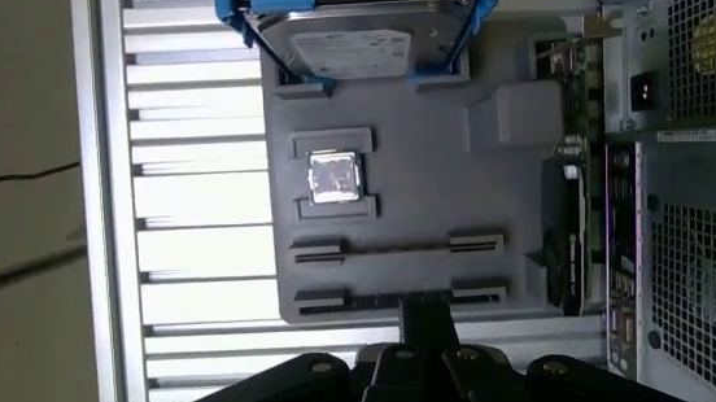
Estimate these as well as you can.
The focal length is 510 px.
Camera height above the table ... 37 centimetres
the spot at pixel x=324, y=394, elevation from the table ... 27 centimetres
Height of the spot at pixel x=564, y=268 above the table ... 7 centimetres
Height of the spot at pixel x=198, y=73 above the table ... 0 centimetres
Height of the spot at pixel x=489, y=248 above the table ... 3 centimetres
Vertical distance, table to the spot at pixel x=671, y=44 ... 7 centimetres
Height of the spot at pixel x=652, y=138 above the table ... 7 centimetres
